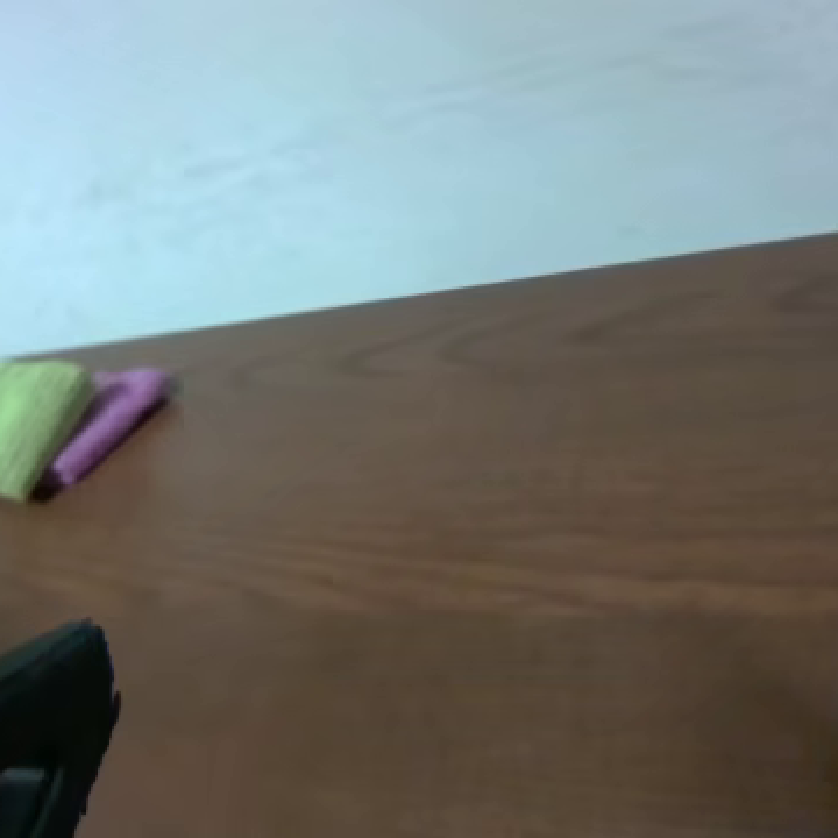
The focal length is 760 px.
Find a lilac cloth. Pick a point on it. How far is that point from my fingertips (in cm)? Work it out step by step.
Where the fingertips would meet: at (473, 693), depth ≈ 9.5 cm
Lilac cloth: at (133, 392), depth ≈ 63.4 cm
Forward = object depth − fingertip depth = 63.4 − 9.5 = 53.9 cm
Right of the fingertips ≈ -28.7 cm
Down from the fingertips ≈ -5.4 cm
Distance = √(forward² + right² + down²) = √(53.9² + (-28.7)² + (-5.4)²) = 61.3 cm
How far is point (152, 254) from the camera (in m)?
0.785
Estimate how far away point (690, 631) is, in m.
0.318
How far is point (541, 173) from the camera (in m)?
0.615
